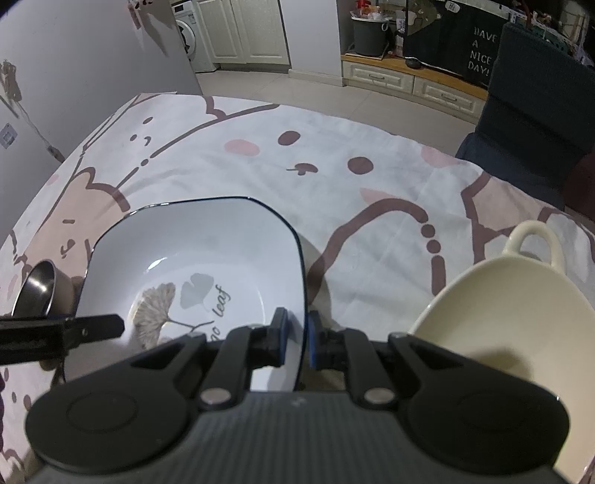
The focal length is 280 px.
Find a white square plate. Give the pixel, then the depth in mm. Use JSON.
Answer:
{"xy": [208, 253], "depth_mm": 213}

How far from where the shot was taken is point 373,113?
152.2 centimetres

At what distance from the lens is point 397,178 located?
0.275 metres

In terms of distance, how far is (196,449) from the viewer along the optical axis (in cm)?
3.9

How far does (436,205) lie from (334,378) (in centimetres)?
19.2

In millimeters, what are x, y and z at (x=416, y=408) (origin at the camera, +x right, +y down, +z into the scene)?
(26, 34, 49)

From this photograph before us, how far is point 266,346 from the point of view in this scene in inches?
3.64

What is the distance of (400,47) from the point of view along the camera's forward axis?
1.363m

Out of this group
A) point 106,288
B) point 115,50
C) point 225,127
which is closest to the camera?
point 106,288

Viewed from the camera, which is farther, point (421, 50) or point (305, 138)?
point (421, 50)

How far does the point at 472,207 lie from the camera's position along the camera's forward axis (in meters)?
0.245

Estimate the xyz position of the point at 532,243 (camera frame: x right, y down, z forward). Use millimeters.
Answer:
(249, -10, 215)

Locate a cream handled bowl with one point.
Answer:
(513, 319)

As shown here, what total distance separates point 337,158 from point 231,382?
11.12 inches

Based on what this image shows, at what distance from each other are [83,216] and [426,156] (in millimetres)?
491

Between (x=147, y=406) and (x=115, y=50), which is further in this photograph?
(x=115, y=50)

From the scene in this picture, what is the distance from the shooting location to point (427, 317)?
14.8 cm

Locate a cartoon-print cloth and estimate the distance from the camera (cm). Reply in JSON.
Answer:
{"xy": [372, 178], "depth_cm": 27.8}

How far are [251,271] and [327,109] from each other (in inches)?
66.39

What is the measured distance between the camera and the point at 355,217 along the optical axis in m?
0.258
